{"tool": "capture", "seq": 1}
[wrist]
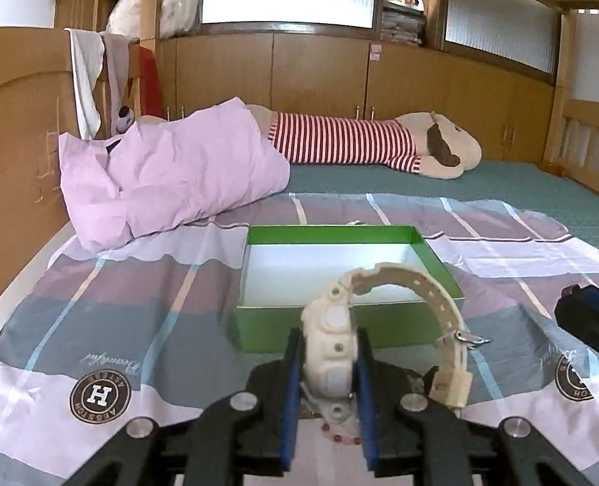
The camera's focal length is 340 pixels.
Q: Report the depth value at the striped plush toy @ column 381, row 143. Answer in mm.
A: ~1120 mm
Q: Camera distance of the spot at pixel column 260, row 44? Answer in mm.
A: ~1142 mm
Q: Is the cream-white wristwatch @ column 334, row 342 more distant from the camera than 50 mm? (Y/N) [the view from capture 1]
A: Y
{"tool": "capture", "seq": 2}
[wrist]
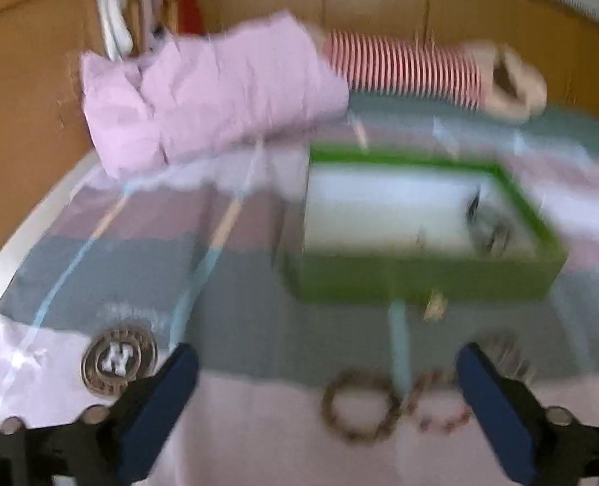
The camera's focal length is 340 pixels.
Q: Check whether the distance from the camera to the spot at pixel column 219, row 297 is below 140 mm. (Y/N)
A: N
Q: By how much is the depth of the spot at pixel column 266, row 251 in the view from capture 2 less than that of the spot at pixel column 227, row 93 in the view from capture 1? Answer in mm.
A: 840 mm
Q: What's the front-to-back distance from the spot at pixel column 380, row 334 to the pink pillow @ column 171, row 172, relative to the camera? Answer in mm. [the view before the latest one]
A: ~279 mm
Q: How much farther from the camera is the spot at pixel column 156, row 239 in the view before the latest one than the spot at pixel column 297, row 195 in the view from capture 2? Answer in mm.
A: 162 mm
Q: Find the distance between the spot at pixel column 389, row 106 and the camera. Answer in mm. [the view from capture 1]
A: ~1299 mm
